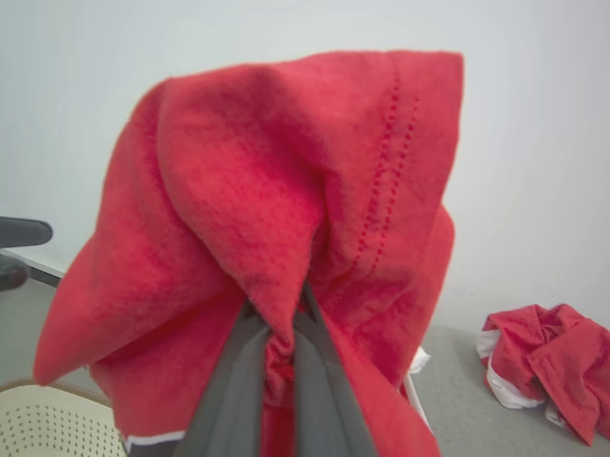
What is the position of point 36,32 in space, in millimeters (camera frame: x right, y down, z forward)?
(-566, -417, 621)

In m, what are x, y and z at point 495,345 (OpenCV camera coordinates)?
(0.224, 0.138, 0.364)

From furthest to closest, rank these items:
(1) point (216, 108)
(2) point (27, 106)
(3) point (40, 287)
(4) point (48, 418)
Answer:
1. (3) point (40, 287)
2. (2) point (27, 106)
3. (4) point (48, 418)
4. (1) point (216, 108)

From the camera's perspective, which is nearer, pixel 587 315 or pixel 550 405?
pixel 550 405

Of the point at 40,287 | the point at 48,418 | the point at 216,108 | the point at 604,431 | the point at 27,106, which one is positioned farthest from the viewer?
the point at 40,287

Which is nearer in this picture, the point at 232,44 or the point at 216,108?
the point at 216,108

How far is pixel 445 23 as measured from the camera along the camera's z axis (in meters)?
0.505

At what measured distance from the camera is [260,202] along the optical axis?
0.079 m

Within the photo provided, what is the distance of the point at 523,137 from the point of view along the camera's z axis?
0.530 metres

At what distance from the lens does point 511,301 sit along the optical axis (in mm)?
612

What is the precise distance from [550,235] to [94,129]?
0.931 meters

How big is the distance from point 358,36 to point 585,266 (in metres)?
0.569

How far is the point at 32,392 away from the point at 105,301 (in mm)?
539

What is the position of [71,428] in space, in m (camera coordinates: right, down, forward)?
(-0.371, 0.318, 0.435)

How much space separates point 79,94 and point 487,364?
0.888 m

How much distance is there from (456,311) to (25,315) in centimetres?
101.0

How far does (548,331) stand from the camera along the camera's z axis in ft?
1.123

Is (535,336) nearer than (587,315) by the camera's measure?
Yes

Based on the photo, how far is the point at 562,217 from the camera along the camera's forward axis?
55.2cm

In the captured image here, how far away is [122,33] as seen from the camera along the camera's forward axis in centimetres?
59.4

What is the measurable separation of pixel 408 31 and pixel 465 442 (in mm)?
569

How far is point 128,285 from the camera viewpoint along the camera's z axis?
3.23 inches

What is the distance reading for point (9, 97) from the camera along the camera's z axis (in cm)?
67.6
